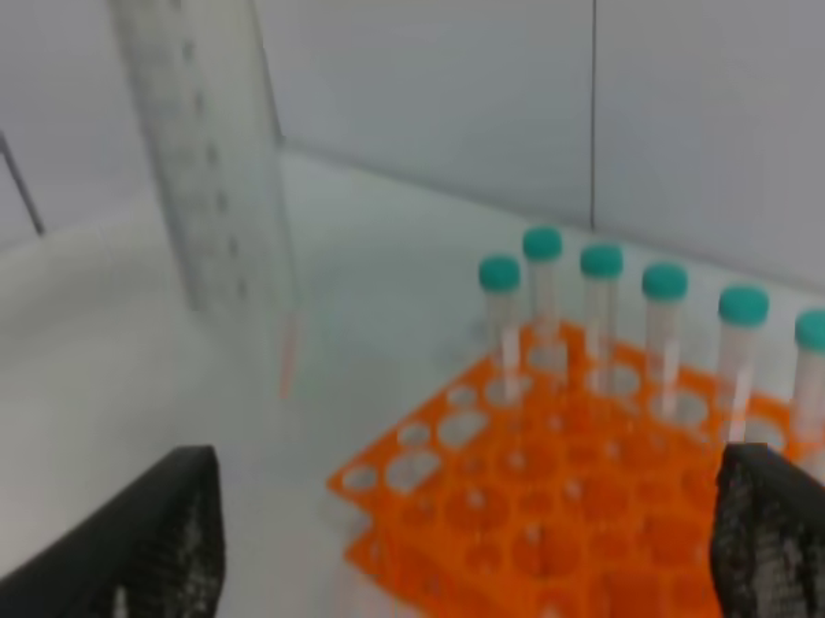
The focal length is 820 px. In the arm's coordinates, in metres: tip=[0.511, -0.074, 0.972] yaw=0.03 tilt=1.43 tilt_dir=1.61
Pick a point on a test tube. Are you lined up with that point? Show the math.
Test tube: pixel (820, 329)
Where the gripper would land, going straight down: below the image
Gap right in the image ≈ 0.155 m
Gap up in the image ≈ 0.210 m
Image right, in the arm's axes = (cos(yaw), sin(yaw)) = (cos(0.03), sin(0.03)) = (1.000, 0.030)
Image up, in the arm's axes = (-sin(yaw), cos(yaw)) = (-0.030, 1.000)
Move = gap right * image right + gap up * image up = 0.155 * (1.000, 0.030) + 0.210 * (-0.030, 1.000) = (0.149, 0.215) m
New position = tip + move = (0.511, -0.074) + (0.149, 0.215) = (0.660, 0.141) m
Distance to move = sqrt(0.149^2 + 0.215^2) = 0.262 m
Lined up (within 0.02 m)? 0.262 >= 0.02, so no
